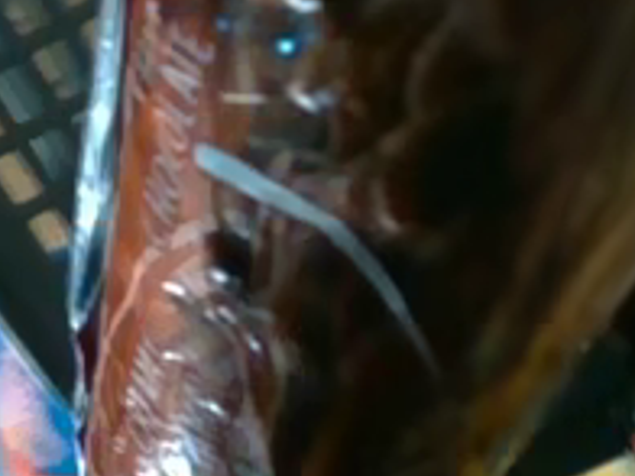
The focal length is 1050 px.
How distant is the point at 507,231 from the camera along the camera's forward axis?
0.187 feet

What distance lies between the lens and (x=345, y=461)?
0.061 meters

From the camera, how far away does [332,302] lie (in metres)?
0.058

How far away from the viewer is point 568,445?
0.490 metres

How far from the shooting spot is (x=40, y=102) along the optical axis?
487 mm

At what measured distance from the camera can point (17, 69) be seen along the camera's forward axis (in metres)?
0.477

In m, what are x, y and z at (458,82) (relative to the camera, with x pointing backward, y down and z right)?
(-0.053, -0.008, 0.007)

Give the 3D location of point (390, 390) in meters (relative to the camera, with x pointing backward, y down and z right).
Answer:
(-0.060, 0.009, 0.004)

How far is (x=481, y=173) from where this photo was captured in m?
0.055

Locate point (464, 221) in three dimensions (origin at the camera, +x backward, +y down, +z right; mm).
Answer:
(-56, -1, 7)

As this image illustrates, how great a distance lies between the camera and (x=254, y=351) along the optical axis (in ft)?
0.199

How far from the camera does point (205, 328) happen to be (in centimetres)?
6.1
